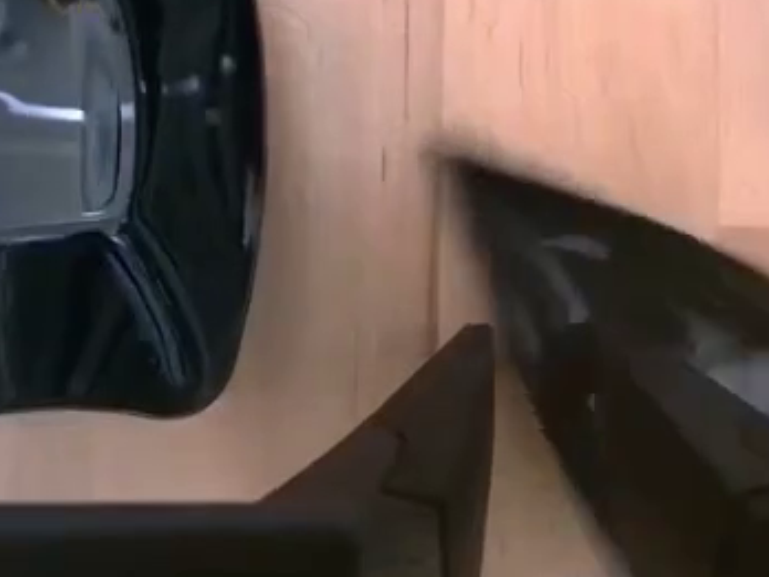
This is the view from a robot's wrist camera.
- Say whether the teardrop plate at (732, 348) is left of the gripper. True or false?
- False.
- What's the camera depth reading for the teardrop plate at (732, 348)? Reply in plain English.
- Looks like 0.106 m.
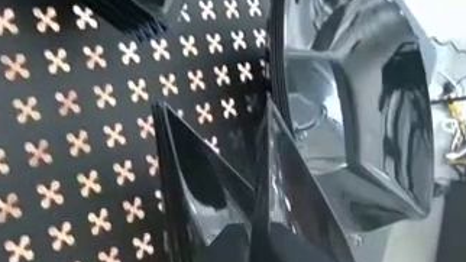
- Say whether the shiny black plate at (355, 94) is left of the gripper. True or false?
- False.
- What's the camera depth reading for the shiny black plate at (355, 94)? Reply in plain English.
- Looks like 0.167 m.
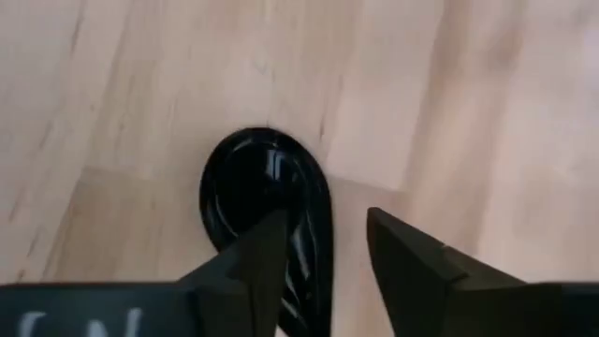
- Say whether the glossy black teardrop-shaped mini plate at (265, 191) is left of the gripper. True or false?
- True.
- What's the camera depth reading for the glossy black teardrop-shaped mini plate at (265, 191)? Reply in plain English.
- Looks like 0.112 m.
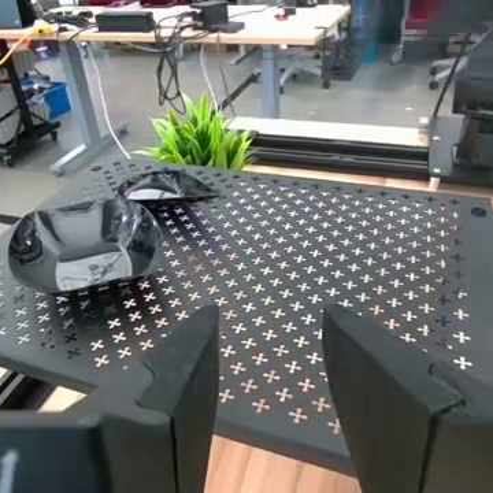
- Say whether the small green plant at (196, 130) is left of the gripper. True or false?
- True.
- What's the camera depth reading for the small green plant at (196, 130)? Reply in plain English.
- Looks like 0.430 m.
